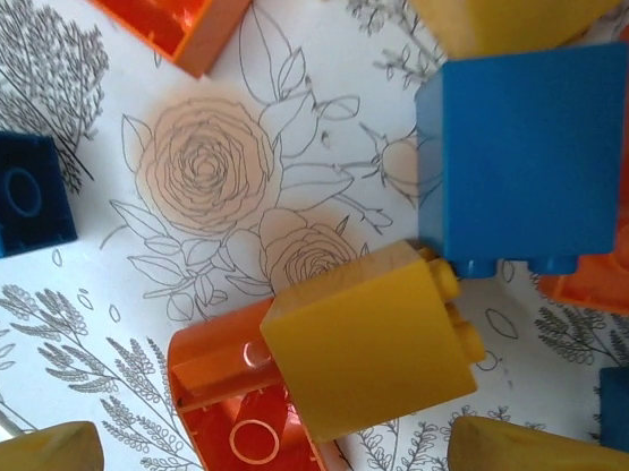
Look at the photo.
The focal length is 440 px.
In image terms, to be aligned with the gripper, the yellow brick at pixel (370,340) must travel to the left.
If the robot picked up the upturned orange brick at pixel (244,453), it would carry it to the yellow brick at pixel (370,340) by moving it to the right in the frame.
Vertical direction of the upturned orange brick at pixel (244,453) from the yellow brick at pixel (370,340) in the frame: down
